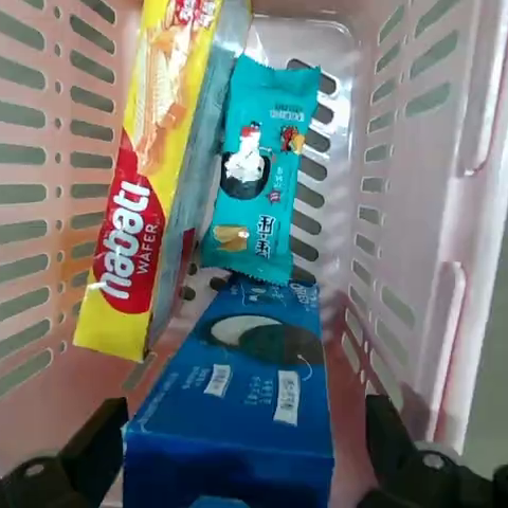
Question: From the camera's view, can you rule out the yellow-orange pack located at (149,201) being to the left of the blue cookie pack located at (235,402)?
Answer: No

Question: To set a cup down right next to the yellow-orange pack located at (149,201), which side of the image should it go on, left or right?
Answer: Left

